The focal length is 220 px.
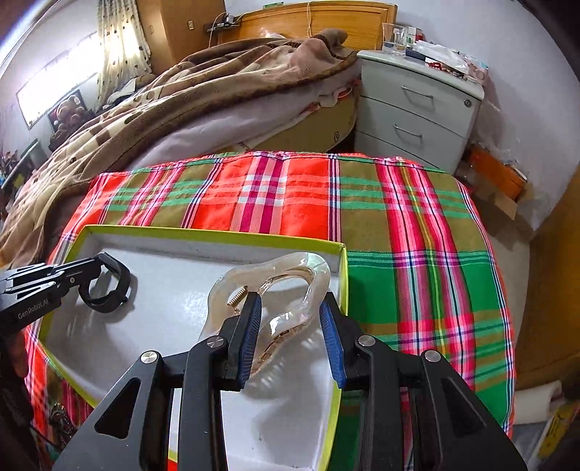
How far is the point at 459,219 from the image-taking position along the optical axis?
0.177 meters

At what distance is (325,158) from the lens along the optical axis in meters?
0.229

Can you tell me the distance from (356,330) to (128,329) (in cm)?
17.5

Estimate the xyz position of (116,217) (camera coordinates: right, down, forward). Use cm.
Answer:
(-22.0, -3.3, 22.3)

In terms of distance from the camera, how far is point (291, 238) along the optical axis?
142 mm

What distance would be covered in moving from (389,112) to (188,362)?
77.4 cm

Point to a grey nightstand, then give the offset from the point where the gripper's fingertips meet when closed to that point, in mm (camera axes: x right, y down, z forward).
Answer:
[416, 105], offset (382, -448, 363)

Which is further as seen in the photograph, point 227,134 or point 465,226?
point 227,134

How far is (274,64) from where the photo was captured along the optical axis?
0.681 meters

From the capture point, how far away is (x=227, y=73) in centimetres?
70.2

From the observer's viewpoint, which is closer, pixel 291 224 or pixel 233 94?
pixel 291 224

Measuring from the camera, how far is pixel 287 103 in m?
0.489

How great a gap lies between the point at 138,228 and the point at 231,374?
164mm

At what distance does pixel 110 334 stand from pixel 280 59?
38.62 inches

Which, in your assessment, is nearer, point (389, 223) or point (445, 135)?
point (389, 223)

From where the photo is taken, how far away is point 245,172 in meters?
0.225

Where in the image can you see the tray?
(217,233)

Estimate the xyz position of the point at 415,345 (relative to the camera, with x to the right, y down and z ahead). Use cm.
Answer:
(8.7, 7.0, 12.3)

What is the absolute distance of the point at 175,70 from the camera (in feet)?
2.710
